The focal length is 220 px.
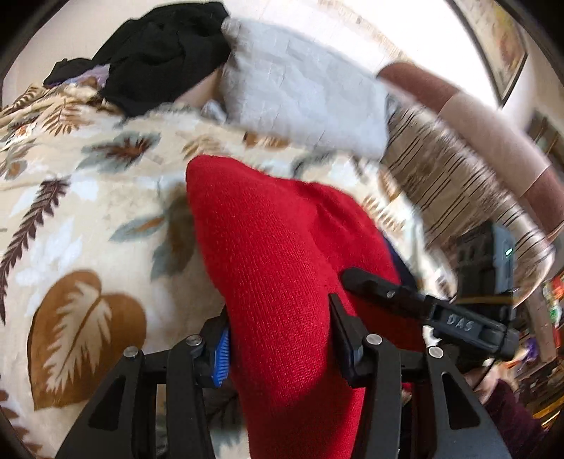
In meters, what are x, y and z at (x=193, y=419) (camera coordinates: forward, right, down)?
(0.040, -0.023, 0.047)

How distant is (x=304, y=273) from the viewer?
103 mm

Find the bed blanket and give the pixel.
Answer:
(88, 198)

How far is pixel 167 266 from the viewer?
20.0 centimetres

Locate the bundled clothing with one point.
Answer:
(159, 53)

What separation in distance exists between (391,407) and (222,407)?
152mm

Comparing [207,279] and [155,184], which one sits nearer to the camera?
[207,279]

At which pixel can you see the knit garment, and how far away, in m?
[282, 254], 0.105 m

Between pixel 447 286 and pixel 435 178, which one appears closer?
pixel 447 286

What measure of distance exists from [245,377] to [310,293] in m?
0.048

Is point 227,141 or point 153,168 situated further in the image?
point 227,141

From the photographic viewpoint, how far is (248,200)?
0.129 metres

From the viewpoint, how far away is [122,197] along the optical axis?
0.215m

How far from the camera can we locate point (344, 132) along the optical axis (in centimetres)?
52.8

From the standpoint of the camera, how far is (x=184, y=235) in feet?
0.765

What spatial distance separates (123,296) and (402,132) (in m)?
0.847

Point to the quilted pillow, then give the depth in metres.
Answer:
(303, 95), 0.439 metres

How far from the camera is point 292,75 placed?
41.2cm

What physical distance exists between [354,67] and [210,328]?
776 mm

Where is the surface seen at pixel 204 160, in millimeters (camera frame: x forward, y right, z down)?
(192, -75, -80)

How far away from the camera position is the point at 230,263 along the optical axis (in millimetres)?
104
